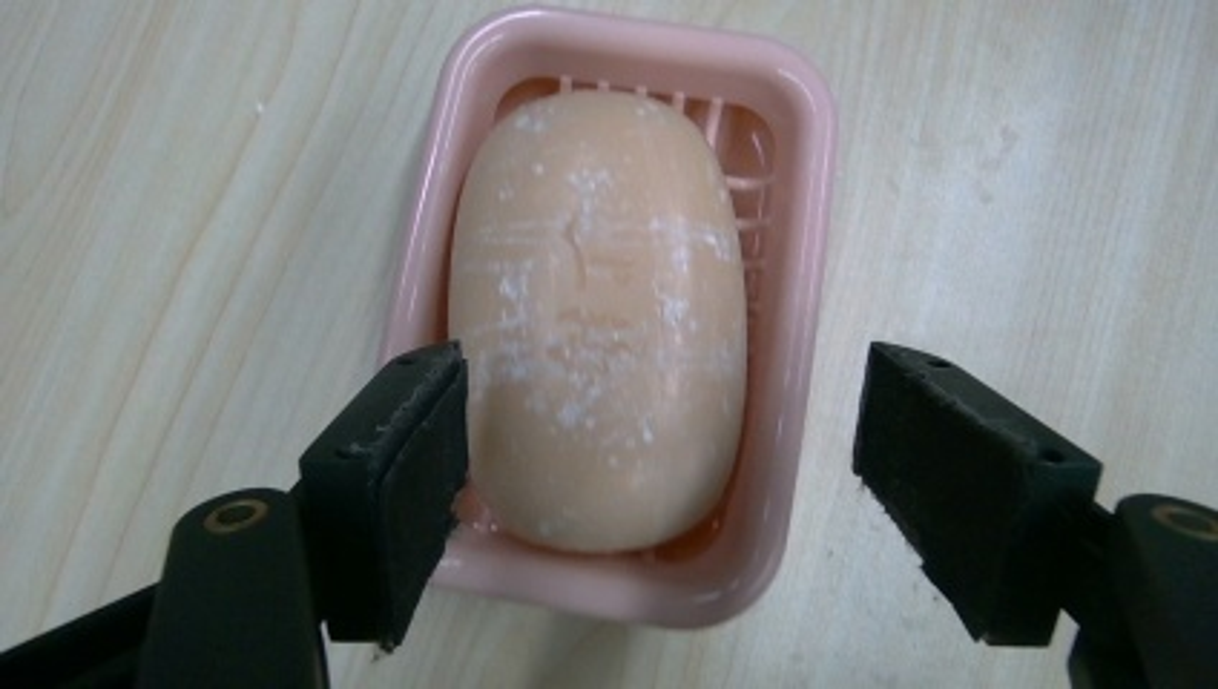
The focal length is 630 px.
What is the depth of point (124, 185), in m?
0.17
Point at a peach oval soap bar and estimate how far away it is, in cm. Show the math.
Pixel: (598, 285)
Edge pixels: (597, 93), (597, 549)
Apparent span = 549 - 93 = 456 px
Actual span ≈ 8.9 cm
Distance from the camera = focal length × actual span / apparent span = 630 × 8.9 / 456 = 12.3 cm
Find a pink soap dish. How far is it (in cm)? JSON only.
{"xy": [728, 78], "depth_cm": 13.6}
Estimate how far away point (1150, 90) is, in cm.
16.3
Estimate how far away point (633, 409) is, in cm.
11.1
